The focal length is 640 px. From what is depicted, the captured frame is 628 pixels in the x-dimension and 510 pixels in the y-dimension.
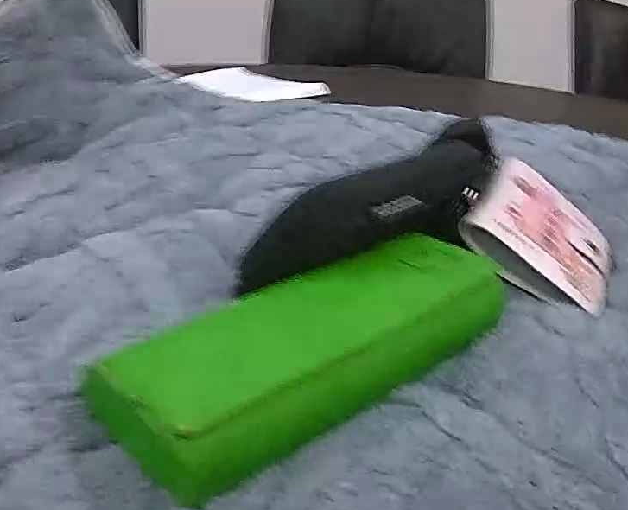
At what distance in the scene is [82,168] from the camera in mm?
399

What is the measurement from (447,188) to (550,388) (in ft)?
0.335

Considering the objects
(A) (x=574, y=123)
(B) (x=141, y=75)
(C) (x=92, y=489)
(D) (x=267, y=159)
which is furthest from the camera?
(A) (x=574, y=123)

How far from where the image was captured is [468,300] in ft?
0.776

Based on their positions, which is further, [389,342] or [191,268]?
[191,268]

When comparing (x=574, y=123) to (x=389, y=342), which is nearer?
(x=389, y=342)

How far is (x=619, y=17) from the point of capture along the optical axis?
1390 millimetres

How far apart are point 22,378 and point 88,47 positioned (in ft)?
1.209

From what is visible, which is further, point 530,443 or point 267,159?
point 267,159

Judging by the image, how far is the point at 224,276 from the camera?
0.908 feet

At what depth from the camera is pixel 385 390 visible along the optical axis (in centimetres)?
20.7

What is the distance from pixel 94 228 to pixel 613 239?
291 mm

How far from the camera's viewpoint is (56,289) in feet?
0.840

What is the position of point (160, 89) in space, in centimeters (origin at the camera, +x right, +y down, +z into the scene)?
(-13.4, -14.9, 54.9)

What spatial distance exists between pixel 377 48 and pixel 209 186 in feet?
3.525

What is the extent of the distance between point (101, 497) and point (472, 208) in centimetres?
20.0

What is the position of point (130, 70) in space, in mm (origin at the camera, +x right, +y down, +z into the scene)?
(-160, -166, 540)

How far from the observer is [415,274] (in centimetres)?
24.4

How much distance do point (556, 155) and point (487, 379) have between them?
338 mm

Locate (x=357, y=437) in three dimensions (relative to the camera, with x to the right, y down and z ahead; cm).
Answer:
(1.3, 5.5, 19.1)

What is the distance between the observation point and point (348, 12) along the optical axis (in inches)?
53.38

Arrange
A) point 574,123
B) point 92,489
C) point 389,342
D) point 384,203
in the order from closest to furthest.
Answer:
1. point 92,489
2. point 389,342
3. point 384,203
4. point 574,123

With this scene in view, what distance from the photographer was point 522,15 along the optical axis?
2.740 m
